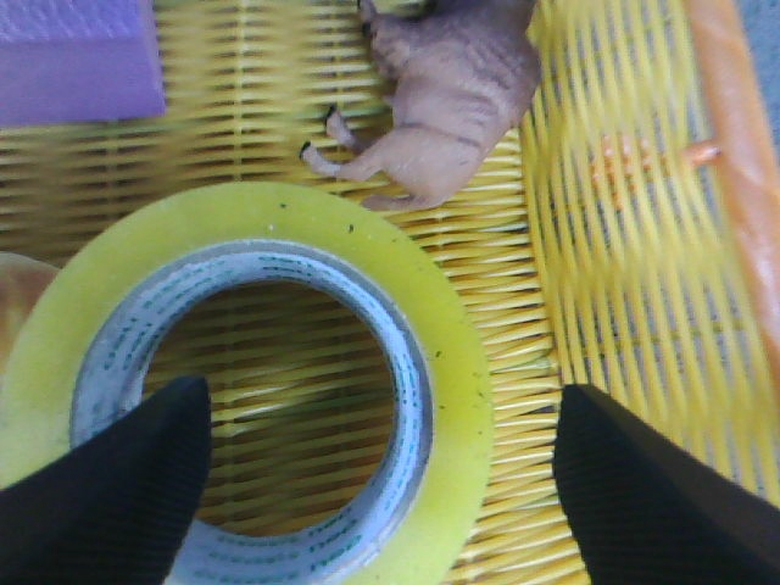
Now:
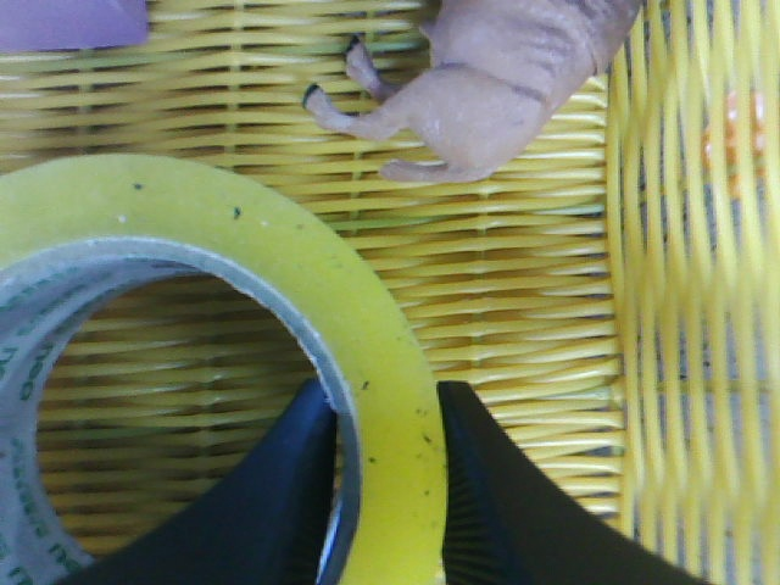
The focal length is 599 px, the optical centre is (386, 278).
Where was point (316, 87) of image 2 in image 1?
[308, 143]
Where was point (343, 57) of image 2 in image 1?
[323, 121]
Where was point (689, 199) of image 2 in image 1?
[586, 212]
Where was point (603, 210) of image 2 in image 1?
[526, 226]
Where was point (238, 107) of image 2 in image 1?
[242, 161]
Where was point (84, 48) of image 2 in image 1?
[111, 119]
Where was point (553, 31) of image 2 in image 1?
[482, 99]
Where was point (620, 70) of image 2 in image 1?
[528, 125]
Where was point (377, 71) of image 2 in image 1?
[350, 130]
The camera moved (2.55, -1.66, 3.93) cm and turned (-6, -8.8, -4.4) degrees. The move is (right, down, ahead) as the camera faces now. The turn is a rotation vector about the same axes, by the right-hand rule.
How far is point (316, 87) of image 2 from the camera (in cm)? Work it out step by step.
Same point in image 1: (308, 143)
Lens distortion: small
Corrected for the turn = (308, 143) rotated by (6, 8.8, 4.4) degrees = (413, 74)
Shift in x = 413 - 316 = 97 px
Pixels from centre = 413 - 386 = 27 px
Depth = (focal length * move right - pixels from centre * move ahead) / shift = (599 * 2.55 - 27 * 3.93) / 97 = (1527.45 - 106.11) / 97 = 1421.34 / 97 = 14.7 cm
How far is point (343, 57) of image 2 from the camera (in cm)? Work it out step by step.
Same point in image 1: (323, 121)
Lens distortion: small
Corrected for the turn = (323, 121) rotated by (6, 8.8, 4.4) degrees = (430, 51)
Shift in x = 430 - 343 = 87 px
Pixels from centre = 430 - 386 = 44 px
Depth = (focal length * move right - pixels from centre * move ahead) / shift = (599 * 2.55 - 44 * 3.93) / 87 = (1527.45 - 172.92) / 87 = 1354.53 / 87 = 15.6 cm
